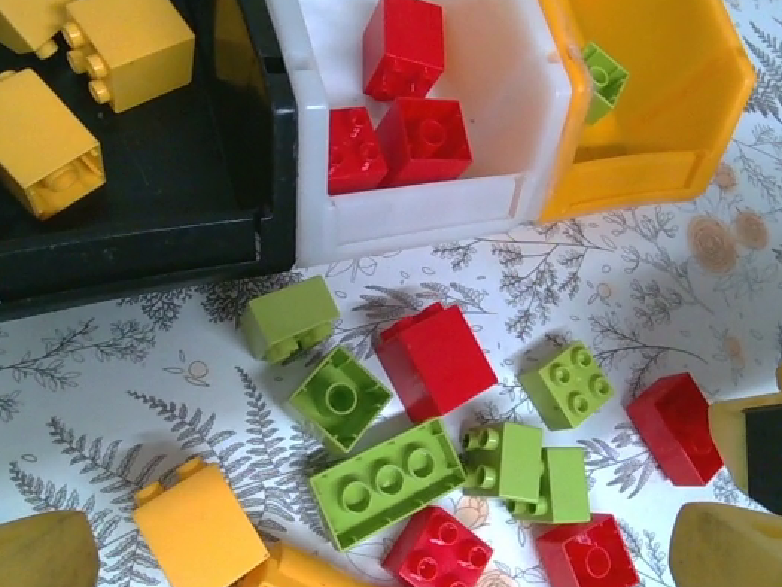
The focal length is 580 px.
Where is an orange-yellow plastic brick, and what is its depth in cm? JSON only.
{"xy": [195, 528], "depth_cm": 19.6}
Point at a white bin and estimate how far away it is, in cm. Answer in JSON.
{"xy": [507, 75], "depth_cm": 26.1}
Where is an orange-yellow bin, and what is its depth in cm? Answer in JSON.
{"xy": [656, 15], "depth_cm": 32.0}
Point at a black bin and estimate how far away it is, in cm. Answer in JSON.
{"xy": [14, 264], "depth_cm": 18.8}
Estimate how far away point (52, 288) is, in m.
0.198
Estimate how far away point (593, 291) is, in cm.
32.0
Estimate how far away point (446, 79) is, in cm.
30.4
